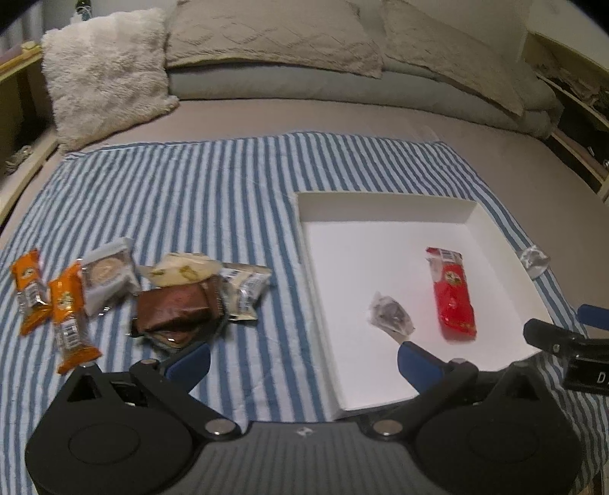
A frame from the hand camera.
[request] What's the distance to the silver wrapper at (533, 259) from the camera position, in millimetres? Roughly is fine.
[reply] 367
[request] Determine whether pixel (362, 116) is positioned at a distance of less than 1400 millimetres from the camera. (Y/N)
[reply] Y
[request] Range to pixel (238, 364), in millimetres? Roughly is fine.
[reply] 262
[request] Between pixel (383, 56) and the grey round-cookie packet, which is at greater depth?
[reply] pixel (383, 56)
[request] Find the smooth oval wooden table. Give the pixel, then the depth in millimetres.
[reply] Not in frame
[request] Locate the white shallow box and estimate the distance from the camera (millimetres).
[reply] (380, 207), 396 millimetres
